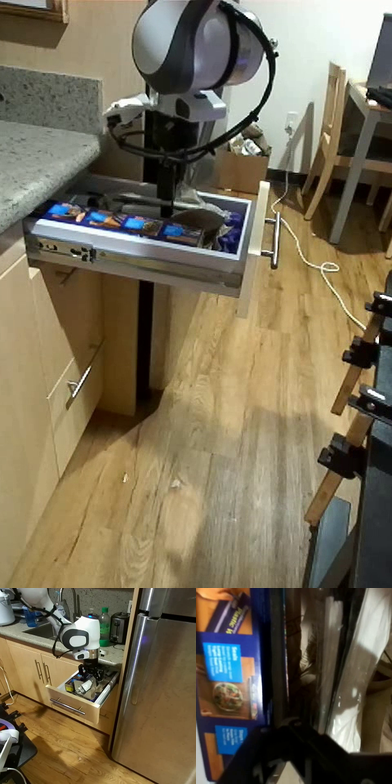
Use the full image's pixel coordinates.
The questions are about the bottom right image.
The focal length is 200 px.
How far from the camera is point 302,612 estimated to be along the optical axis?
0.153 m

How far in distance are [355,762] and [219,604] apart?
123 mm

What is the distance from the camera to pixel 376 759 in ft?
0.293

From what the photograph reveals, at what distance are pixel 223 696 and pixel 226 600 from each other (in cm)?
6.7

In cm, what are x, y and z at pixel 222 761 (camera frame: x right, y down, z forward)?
(-6.0, 6.4, 17.8)

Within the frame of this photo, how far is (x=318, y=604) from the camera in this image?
0.146 m

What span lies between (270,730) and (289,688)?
0.079m

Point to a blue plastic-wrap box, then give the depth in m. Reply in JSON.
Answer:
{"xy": [223, 697], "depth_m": 0.156}

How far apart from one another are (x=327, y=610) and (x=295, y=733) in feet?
0.285

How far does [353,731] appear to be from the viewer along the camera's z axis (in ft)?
0.525

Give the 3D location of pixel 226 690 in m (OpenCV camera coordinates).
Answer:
(-0.049, 0.003, 0.154)

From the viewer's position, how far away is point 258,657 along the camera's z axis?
0.141 metres

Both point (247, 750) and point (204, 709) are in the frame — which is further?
point (204, 709)

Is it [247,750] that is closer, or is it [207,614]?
[247,750]

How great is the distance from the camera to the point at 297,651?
17.2 cm

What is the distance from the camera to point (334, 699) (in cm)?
15.2

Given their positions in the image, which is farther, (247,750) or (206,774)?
(206,774)

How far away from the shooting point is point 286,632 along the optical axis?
0.155m
